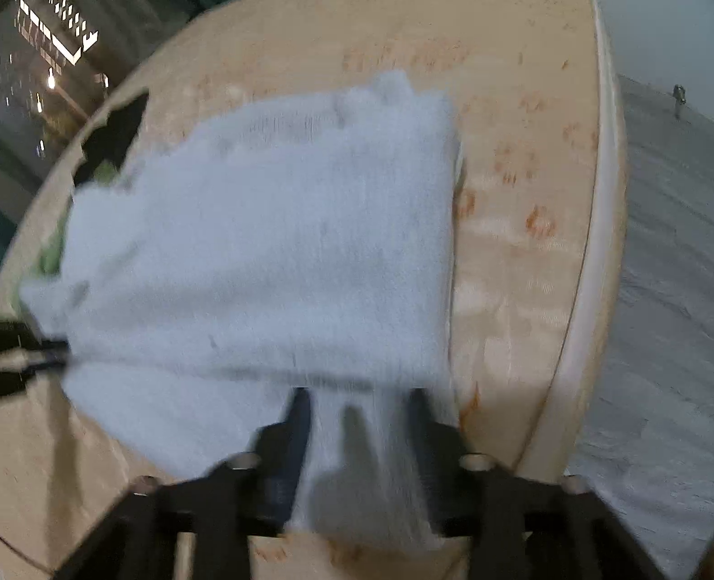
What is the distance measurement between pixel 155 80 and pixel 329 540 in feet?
3.32

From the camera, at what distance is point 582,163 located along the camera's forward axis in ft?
0.61

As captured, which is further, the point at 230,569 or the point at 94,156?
the point at 94,156

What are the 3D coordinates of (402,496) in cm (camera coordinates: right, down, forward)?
(1.7, 7.9, 11.2)

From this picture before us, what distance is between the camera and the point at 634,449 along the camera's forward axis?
0.40m

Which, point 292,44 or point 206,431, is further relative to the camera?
point 292,44

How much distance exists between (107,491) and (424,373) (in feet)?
0.99

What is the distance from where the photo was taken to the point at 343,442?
128 millimetres

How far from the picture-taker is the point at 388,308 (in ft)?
0.48

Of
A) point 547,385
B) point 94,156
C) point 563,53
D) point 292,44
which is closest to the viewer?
point 547,385

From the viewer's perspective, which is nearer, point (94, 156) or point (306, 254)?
point (306, 254)

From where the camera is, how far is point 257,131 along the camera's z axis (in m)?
0.27

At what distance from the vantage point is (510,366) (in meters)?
0.15

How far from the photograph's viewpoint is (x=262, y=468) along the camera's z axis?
63 mm

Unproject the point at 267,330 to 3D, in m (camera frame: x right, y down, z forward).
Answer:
(-0.043, 0.019, 0.158)

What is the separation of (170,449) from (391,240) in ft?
0.55

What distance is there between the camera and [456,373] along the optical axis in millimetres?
154

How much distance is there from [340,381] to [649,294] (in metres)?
0.69

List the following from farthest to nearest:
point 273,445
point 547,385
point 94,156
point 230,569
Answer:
point 94,156
point 547,385
point 273,445
point 230,569

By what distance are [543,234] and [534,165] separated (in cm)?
5.8

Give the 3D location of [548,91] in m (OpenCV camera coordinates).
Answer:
(0.166, -0.179, 0.225)

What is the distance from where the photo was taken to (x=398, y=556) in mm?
128

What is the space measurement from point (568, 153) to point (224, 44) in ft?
2.43
